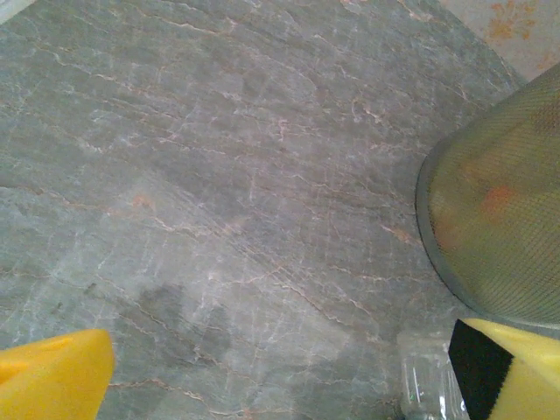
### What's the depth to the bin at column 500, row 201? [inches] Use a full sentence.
The distance from the camera to the bin at column 500, row 201 is 10.5 inches.

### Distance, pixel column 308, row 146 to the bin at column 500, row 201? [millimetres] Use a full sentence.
The real-world distance between pixel column 308, row 146 and the bin at column 500, row 201 is approximately 165 millimetres.

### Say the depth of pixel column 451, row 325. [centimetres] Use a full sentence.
Pixel column 451, row 325 is at a depth of 32.8 centimetres.

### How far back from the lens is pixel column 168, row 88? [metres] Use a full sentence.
Pixel column 168, row 88 has a depth from the camera of 0.298 metres.

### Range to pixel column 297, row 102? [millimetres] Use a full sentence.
The camera sees pixel column 297, row 102 at a depth of 335 millimetres.

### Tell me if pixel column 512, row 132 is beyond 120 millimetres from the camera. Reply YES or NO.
YES

